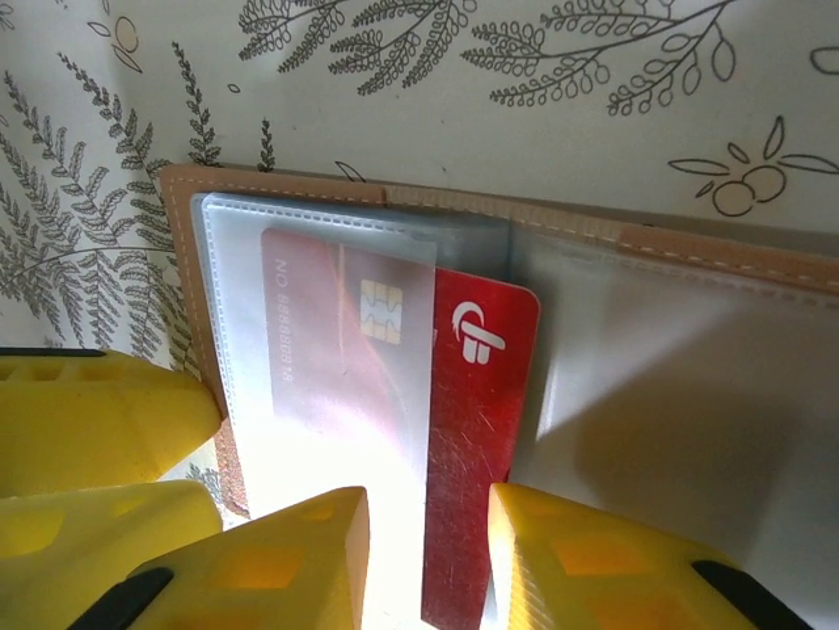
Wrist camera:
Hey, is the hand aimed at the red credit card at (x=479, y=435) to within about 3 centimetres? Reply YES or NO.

YES

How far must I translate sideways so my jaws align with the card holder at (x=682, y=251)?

From here, 3.5 centimetres right.

